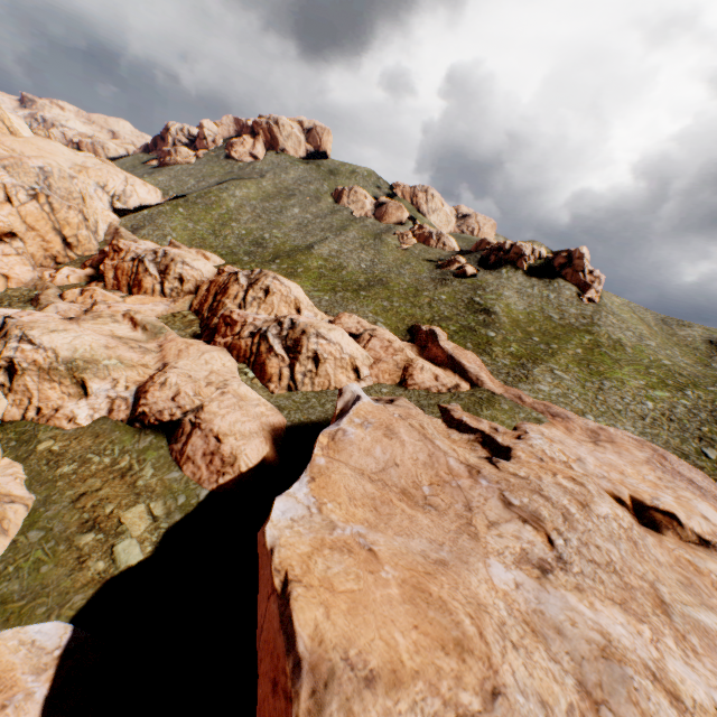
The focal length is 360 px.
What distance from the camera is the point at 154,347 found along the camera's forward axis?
40.3 m

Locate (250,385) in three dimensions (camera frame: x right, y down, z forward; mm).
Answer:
(-11290, 2866, 37438)

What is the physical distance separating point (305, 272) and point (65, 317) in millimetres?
38243

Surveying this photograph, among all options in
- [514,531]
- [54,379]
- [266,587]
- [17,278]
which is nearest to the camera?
[266,587]

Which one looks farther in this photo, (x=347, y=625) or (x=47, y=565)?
(x=47, y=565)

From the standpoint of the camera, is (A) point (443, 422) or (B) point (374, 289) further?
(B) point (374, 289)

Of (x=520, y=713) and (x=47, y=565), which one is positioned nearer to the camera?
(x=520, y=713)

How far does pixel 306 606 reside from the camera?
37.0 ft

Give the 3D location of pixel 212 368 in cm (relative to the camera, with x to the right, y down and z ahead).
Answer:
(-1500, 98, 3678)

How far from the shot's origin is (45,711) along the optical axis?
554 inches

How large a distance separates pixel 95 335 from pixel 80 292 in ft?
76.7

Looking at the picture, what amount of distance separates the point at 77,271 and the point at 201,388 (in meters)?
43.9

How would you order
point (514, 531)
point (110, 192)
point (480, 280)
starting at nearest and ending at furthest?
point (514, 531) → point (480, 280) → point (110, 192)

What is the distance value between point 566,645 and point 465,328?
45.3 metres

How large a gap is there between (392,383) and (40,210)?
61853mm

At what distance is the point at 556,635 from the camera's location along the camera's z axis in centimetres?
1375

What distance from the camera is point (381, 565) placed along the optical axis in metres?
14.2

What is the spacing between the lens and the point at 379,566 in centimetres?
1409

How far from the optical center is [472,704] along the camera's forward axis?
1012 centimetres

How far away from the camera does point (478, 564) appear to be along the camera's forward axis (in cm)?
1578

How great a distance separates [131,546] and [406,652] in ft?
62.2

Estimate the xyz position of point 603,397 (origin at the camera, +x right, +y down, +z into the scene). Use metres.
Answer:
(28.40, 4.48, 41.59)

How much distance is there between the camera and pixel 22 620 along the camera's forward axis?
17.9 meters
